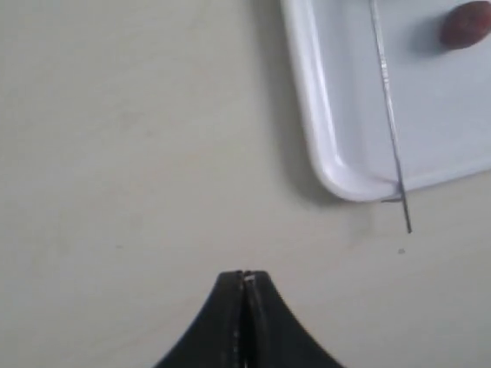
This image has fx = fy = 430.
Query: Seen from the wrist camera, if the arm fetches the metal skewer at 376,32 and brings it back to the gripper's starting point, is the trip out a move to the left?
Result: no
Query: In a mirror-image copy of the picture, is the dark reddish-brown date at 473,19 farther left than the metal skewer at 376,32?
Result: yes
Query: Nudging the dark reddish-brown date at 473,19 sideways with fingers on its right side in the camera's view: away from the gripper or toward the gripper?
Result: toward the gripper
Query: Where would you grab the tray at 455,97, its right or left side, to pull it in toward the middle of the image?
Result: left
